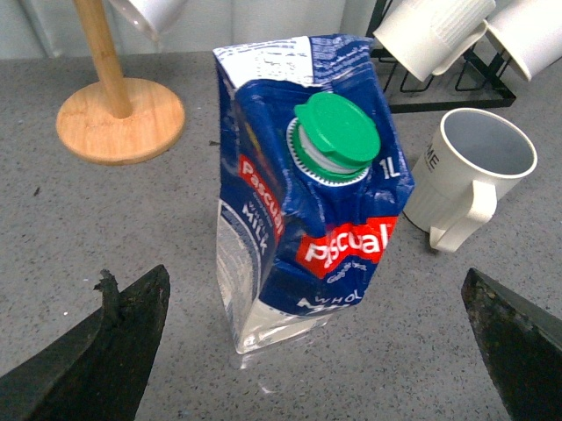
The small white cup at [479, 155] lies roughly 30.3 cm from the fingertips.
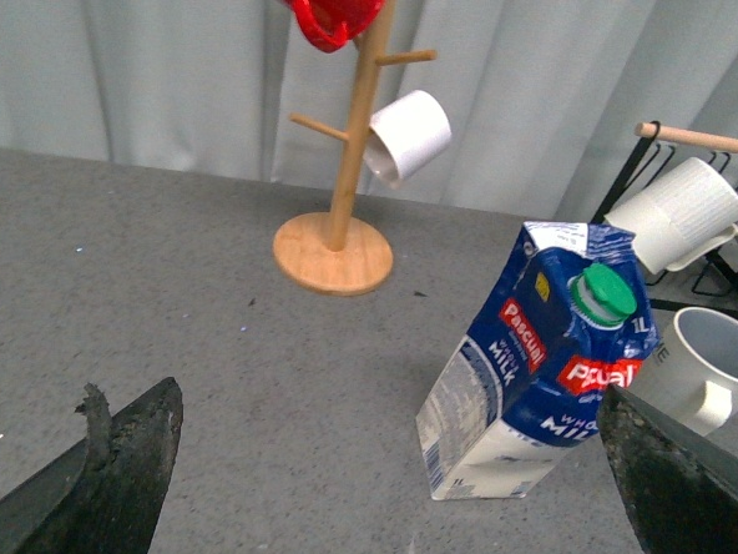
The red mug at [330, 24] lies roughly 31.6 cm from the fingertips.
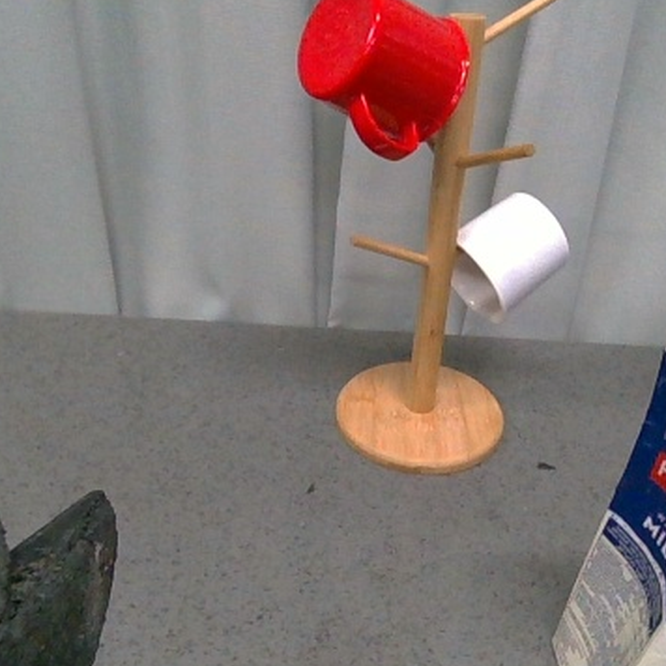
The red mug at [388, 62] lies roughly 32.9 cm from the fingertips.
